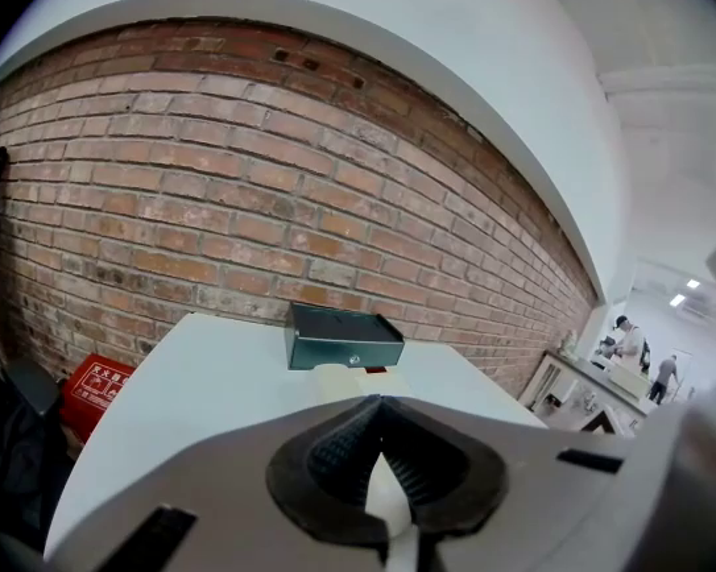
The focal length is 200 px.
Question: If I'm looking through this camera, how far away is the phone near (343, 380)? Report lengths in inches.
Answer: It's roughly 9.5in from the lens.

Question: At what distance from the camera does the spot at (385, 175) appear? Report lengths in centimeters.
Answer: 45.0cm.

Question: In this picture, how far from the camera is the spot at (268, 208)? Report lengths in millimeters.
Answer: That's 403mm.

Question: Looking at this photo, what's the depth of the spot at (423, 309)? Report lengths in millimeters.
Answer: I'd estimate 592mm.

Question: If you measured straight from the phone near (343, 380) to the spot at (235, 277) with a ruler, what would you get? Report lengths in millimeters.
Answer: Approximately 344mm.

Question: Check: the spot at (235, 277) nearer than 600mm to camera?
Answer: yes

